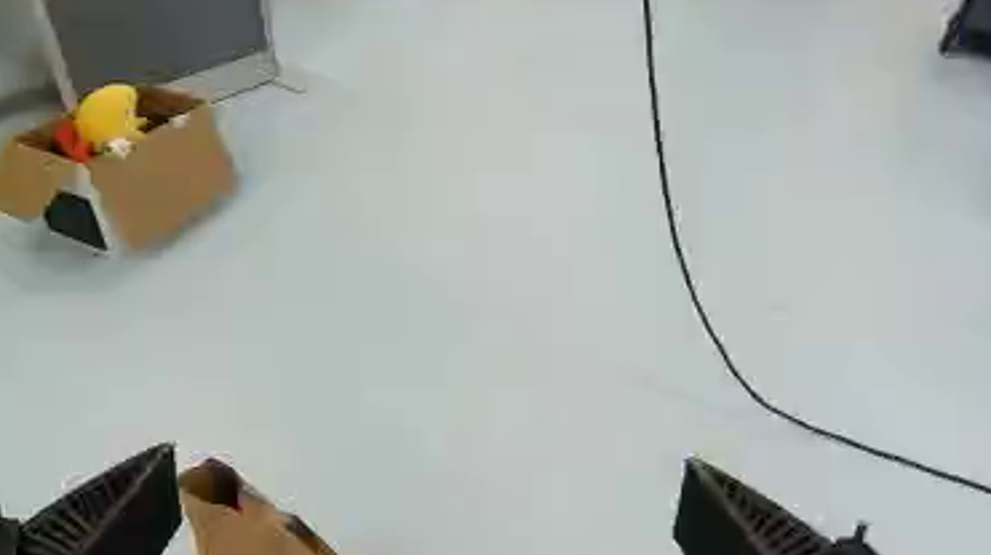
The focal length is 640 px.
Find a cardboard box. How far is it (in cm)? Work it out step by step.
Position in the image: (140, 196)
Edges: (13, 215), (219, 140)
Size in pixels = sqrt((219 - 13)^2 + (215 - 140)^2) = 219 px
Physical size: about 59.4 cm
Distance = focal length * physical size / size in pixels = 640 * 59.4 / 219 = 173.6 cm
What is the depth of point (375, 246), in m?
1.90
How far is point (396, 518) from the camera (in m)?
1.20
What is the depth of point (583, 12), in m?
3.88
